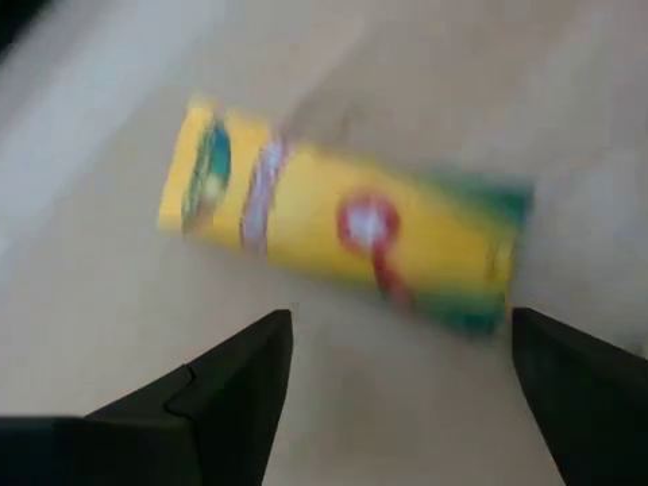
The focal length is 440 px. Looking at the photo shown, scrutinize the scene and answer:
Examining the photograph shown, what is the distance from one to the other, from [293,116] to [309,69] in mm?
14

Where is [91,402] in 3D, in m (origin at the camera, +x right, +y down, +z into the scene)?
(-0.065, 0.045, 0.126)

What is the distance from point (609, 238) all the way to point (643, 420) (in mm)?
46

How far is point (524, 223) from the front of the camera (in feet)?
0.320

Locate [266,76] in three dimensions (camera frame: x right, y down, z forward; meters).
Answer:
(-0.016, -0.046, 0.124)

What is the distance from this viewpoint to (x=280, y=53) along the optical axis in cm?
12.3

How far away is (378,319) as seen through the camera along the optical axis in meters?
0.105

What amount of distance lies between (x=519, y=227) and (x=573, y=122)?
28 millimetres

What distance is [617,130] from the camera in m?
0.095

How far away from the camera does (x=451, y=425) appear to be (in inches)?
3.82

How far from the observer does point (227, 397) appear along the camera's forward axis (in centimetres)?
7.0

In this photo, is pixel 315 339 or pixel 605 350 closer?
pixel 605 350

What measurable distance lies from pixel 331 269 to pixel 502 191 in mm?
45

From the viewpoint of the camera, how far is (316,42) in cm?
12.0

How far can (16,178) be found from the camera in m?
0.145

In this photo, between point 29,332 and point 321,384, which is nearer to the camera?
point 321,384

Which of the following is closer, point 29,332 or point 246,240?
point 246,240
